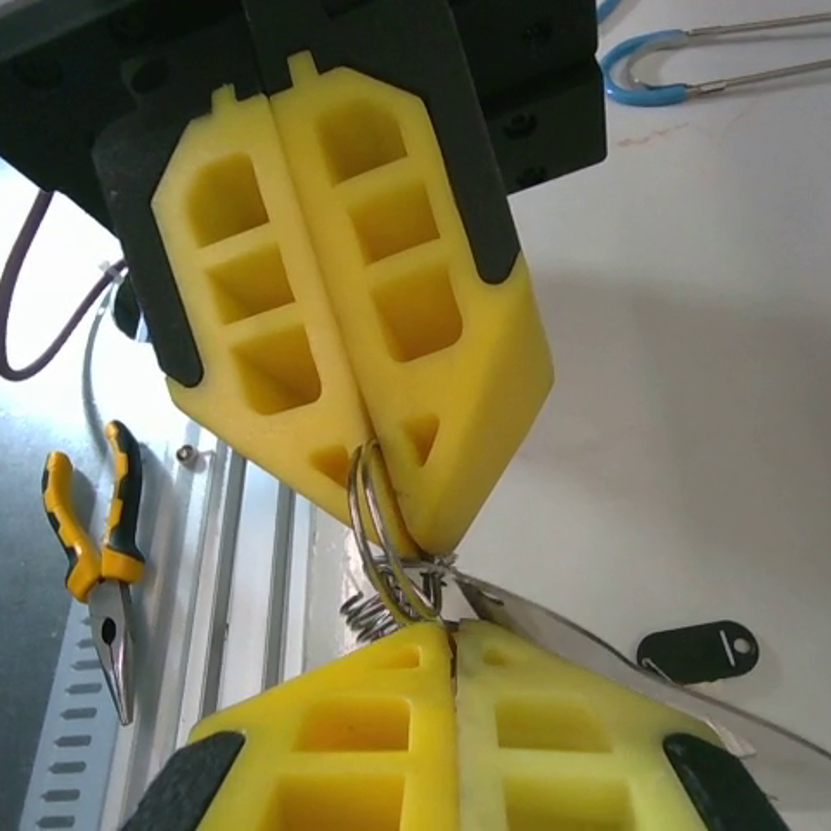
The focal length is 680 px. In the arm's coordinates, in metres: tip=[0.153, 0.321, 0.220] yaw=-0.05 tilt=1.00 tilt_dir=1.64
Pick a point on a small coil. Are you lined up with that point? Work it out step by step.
Small coil: at (400, 580)
Going straight down, the gripper lands at: (541, 753)
Gap right in the picture ≈ -0.004 m
Gap up in the picture ≈ 0.008 m
Picture right, in the arm's axes = (cos(yaw), sin(yaw)) = (cos(-0.05), sin(-0.05)) = (0.999, -0.050)
Picture up, in the arm's axes = (-sin(yaw), cos(yaw)) = (0.050, 0.999)
Move = gap right * picture right + gap up * picture up = -0.004 * (0.999, -0.050) + 0.008 * (0.050, 0.999) = (-0.004, 0.008) m
Goal = tip + move = (0.153, 0.321) + (-0.004, 0.008) = (0.149, 0.329) m
Length of the move = sqrt((-0.004)^2 + 0.008^2) = 0.009 m
Lined up (within 0.02 m)? 0.009 < 0.02, so yes
